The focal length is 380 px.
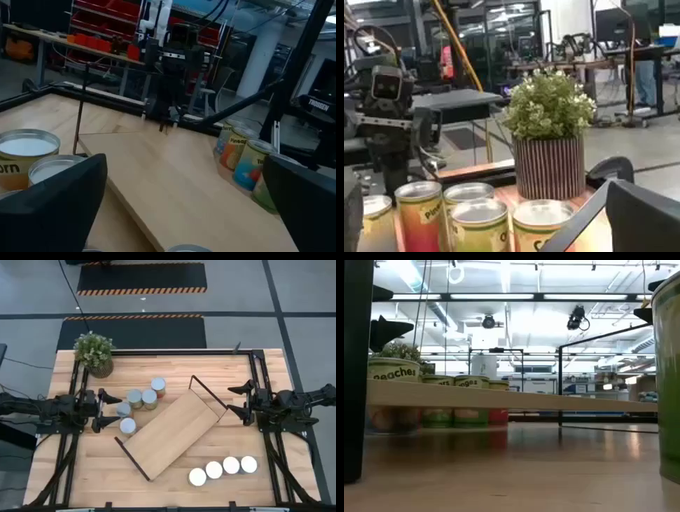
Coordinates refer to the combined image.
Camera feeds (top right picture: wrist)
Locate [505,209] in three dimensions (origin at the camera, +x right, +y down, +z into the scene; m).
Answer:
(-0.010, 0.097, 0.445)

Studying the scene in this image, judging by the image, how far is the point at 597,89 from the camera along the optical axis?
17.957ft

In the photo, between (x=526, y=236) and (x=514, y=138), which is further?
(x=514, y=138)

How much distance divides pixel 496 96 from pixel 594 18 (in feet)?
12.510

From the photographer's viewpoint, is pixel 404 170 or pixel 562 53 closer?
pixel 404 170

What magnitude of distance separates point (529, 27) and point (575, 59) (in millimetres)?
871

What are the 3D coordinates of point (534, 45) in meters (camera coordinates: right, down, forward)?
(0.289, -1.132, 5.425)

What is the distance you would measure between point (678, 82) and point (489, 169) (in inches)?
222.56

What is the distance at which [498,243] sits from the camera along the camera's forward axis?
428 millimetres

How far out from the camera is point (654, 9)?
5.689 m

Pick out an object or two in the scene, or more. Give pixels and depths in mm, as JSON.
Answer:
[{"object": "potted plant", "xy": [549, 138], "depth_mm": 682}]

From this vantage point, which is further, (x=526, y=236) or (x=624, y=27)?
(x=624, y=27)

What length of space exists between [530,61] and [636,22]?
1.428 metres

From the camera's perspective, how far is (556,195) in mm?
703

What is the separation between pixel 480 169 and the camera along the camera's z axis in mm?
900

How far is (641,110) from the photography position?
4870 mm

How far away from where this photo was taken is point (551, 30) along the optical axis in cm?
545.0

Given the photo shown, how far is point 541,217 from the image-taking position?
41.2 cm
